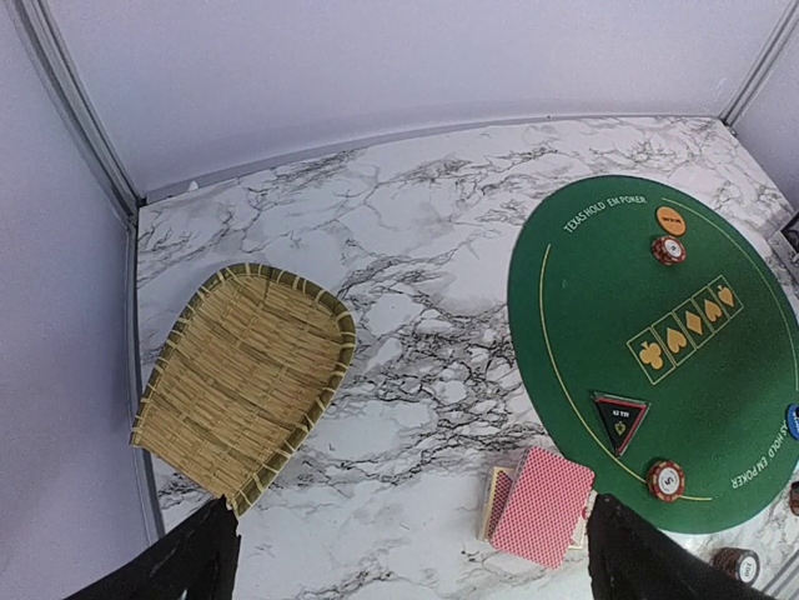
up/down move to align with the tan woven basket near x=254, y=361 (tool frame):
11.4 cm down
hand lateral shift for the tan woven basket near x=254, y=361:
14.5 cm left
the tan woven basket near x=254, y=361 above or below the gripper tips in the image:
above
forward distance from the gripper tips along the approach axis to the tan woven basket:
25.6 cm
